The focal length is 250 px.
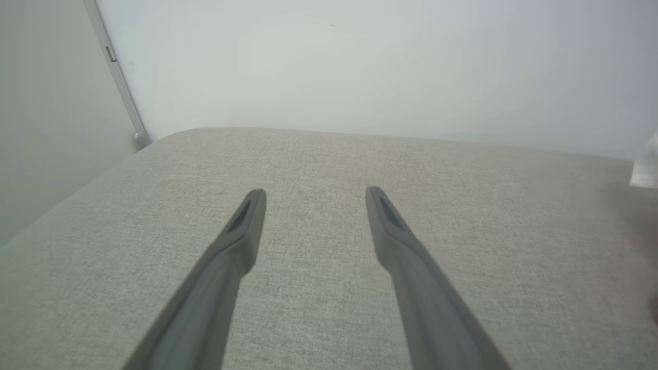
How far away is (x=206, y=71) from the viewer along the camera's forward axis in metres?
0.613

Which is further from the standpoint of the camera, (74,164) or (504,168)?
(74,164)

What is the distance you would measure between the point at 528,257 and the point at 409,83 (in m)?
0.446

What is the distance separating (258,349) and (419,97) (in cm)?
56.4

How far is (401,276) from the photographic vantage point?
0.226ft

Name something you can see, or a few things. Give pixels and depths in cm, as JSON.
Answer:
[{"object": "metal strip", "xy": [115, 77], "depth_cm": 62.6}]

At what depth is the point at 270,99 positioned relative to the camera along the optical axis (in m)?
0.628

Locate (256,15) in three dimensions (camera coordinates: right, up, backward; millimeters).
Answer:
(-156, 347, -532)

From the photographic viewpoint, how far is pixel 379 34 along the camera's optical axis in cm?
51.7

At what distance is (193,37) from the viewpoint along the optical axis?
57.4 centimetres

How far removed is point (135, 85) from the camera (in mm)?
660

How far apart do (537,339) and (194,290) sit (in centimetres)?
21.3

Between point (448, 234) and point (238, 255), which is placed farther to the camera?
point (448, 234)

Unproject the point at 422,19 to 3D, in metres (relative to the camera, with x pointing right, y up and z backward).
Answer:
(0.186, 0.313, -0.493)

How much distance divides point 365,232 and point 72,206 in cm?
33.1

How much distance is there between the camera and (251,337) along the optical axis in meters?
0.164

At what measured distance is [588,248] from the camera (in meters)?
0.216

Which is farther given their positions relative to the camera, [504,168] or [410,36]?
[410,36]
